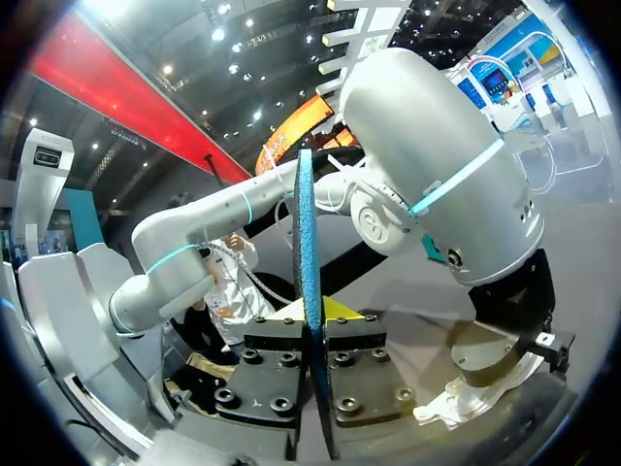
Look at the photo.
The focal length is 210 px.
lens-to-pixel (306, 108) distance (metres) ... 6.31
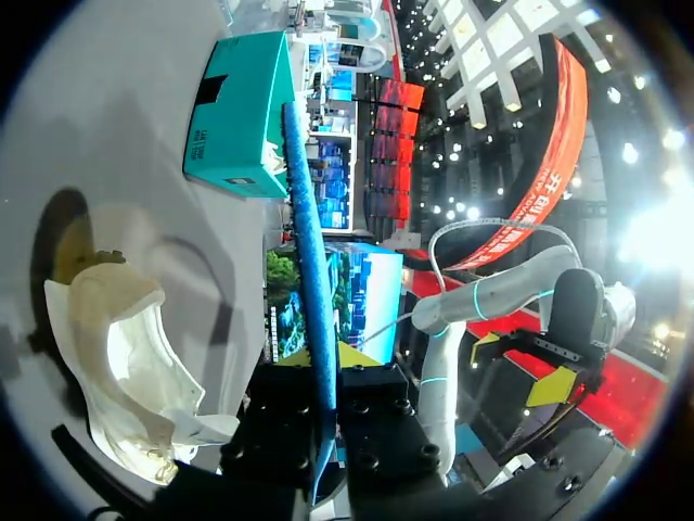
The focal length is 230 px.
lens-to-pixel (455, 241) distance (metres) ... 5.54
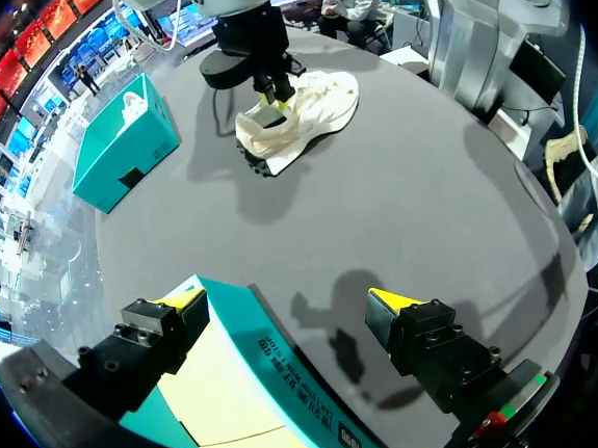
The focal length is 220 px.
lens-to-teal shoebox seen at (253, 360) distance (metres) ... 0.17
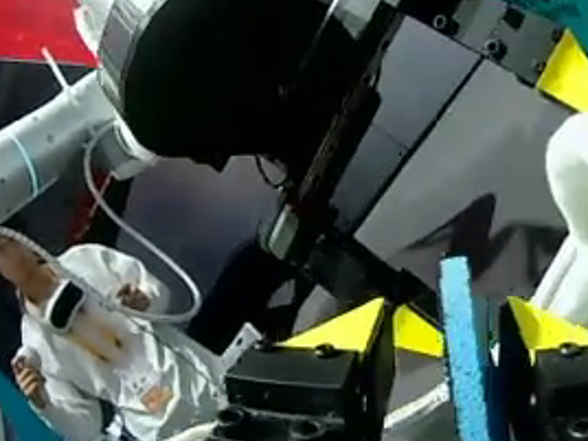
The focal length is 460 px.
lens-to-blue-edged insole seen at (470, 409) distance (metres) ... 0.08
